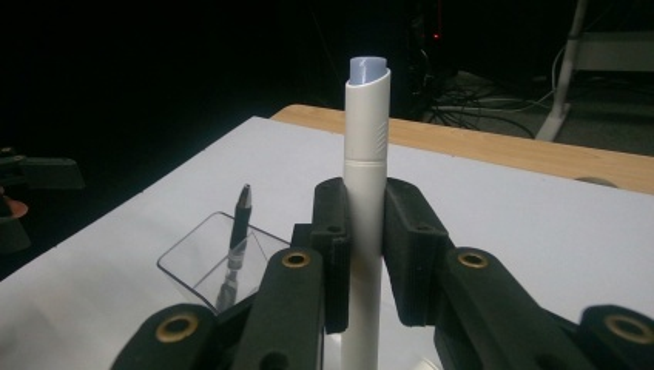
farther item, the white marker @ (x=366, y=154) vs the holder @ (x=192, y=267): The holder
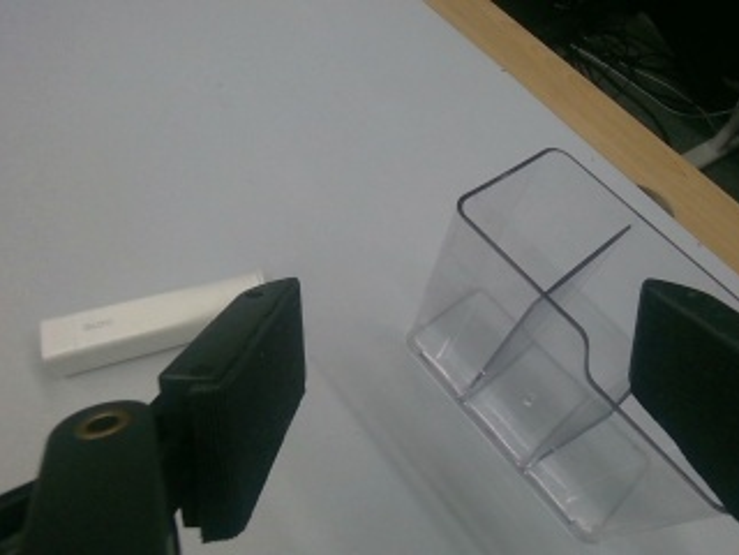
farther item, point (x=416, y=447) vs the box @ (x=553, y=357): Point (x=416, y=447)
